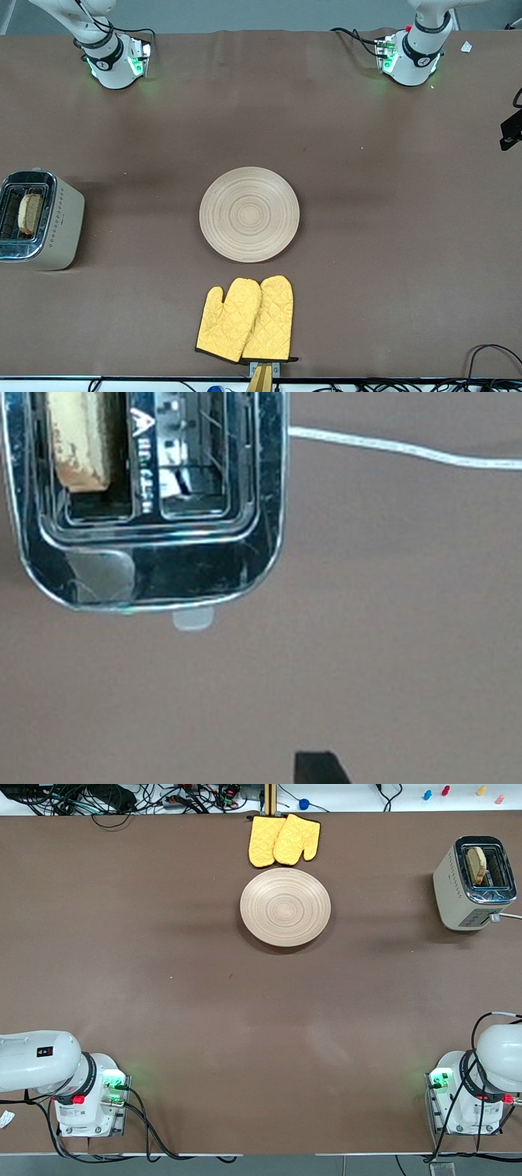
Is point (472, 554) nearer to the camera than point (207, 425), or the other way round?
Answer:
point (207, 425)
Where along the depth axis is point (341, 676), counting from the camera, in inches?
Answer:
26.8
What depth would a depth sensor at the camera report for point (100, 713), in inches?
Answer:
25.8
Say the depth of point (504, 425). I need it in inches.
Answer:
25.0
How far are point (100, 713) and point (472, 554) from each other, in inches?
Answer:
12.8
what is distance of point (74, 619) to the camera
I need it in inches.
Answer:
24.7
